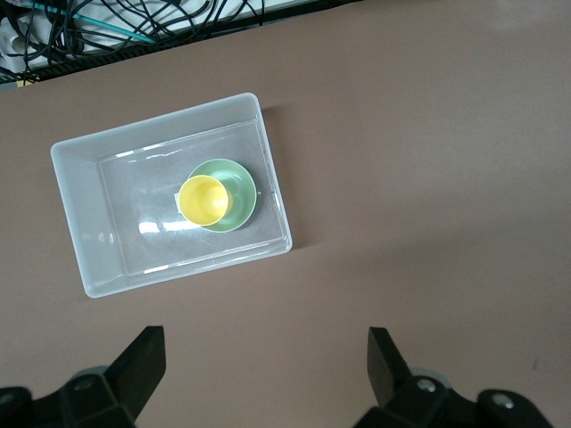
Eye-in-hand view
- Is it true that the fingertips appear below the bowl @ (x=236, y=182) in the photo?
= yes
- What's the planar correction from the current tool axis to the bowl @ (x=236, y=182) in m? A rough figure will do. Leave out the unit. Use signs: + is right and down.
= [-0.08, -0.08]
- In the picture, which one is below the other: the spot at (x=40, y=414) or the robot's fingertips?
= the spot at (x=40, y=414)
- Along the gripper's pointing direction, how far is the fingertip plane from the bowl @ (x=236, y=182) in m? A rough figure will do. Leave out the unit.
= 0.43
